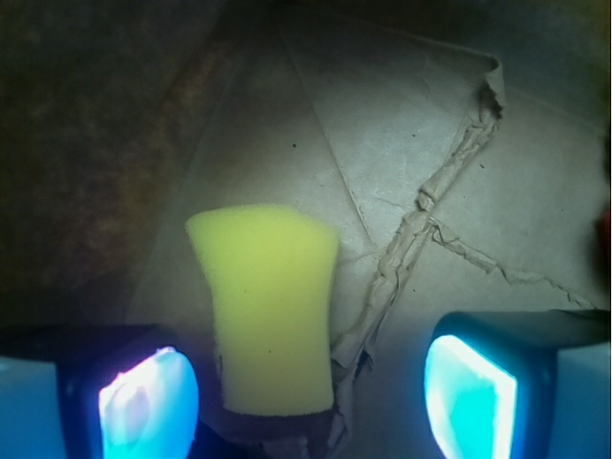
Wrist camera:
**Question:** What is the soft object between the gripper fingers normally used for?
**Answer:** Washing dishes and wiping surfaces

**Question:** Work out how far the surface at 583,119 is from the surface at 205,50. Report lengths in centimetres. Tell me briefly.
**Answer:** About 13.8 cm.

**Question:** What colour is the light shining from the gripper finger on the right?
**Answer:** Cyan blue

**Question:** For the log: distance between the torn paper ridge seen at 421,220 and the surface at 544,144 (centimetres)? Tell me briefly.
**Answer:** Around 5.1 cm, point to point.

**Question:** Depth of the torn paper ridge seen at 421,220 from the viewer (centimetres)? Tell me briefly.
**Answer:** Around 10.5 cm.

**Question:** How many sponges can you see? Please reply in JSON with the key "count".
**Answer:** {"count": 1}

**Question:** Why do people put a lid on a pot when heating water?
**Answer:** A lid traps heat and steam, so the water boils sooner.

